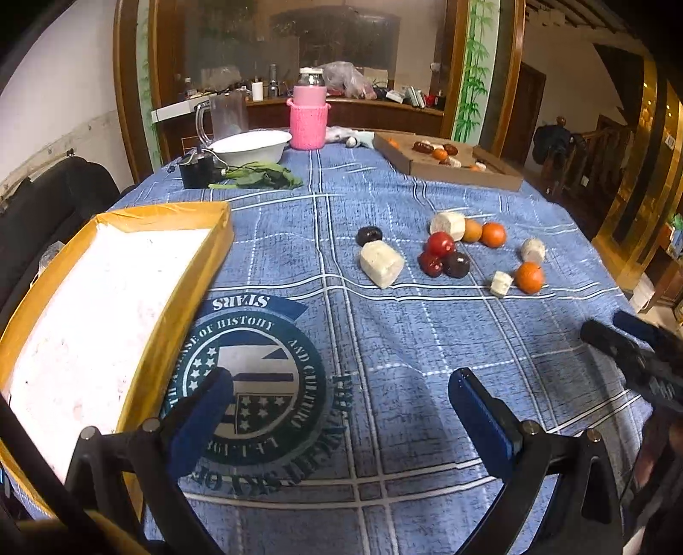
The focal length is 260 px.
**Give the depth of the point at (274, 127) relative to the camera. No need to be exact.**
32 inches

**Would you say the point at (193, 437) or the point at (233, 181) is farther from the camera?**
the point at (233, 181)

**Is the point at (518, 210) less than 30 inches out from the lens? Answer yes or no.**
yes

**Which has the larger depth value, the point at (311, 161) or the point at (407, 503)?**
the point at (311, 161)

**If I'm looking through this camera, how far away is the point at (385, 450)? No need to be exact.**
5 inches

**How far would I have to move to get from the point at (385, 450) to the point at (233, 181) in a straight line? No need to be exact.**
16 inches

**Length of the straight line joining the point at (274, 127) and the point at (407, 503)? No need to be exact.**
41 inches

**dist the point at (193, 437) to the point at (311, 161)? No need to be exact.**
19 inches

